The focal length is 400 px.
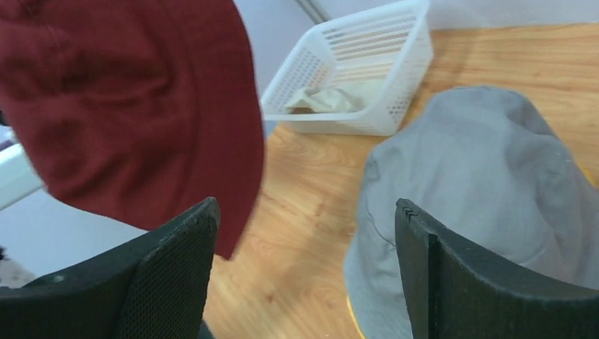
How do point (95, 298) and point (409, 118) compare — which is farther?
point (409, 118)

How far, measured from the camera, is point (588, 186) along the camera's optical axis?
28.6 cm

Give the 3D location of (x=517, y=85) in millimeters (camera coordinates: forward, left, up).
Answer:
(551, -319, 123)

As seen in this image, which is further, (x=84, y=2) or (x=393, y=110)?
(x=393, y=110)

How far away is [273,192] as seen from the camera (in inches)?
32.39

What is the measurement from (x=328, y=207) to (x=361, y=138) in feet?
0.48

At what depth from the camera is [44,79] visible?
0.26 metres

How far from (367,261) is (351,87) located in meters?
0.60

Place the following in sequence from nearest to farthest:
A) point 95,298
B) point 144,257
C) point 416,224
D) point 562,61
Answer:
point 95,298 < point 144,257 < point 416,224 < point 562,61

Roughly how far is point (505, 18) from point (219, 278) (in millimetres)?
691

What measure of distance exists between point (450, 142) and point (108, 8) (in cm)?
24.5

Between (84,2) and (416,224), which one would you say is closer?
(416,224)

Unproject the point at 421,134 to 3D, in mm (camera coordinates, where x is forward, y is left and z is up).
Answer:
(258, -82, 24)

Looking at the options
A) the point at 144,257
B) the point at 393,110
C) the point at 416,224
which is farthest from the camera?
the point at 393,110

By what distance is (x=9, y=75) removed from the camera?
261mm

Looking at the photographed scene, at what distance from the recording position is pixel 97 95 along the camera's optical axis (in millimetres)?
272

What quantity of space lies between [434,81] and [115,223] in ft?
2.37

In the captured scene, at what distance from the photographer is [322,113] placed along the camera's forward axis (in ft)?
2.17

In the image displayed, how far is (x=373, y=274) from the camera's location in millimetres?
280

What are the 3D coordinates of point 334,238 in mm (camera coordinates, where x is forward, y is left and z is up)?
(635, -57, -109)

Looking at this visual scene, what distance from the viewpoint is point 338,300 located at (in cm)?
56.3

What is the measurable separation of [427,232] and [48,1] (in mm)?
282

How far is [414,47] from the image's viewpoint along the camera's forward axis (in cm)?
63.3
